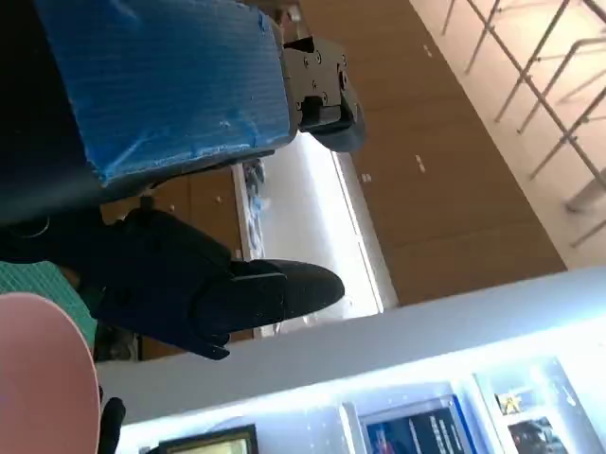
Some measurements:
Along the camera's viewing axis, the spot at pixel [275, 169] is 2.43m out.
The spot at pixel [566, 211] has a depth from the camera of 2.27m.
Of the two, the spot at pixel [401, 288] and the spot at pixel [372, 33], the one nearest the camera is the spot at pixel [401, 288].
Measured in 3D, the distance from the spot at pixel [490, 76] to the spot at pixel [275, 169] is 1.89m.
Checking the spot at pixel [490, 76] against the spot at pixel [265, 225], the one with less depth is the spot at pixel [265, 225].
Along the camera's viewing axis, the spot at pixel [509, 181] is 2.06m out.
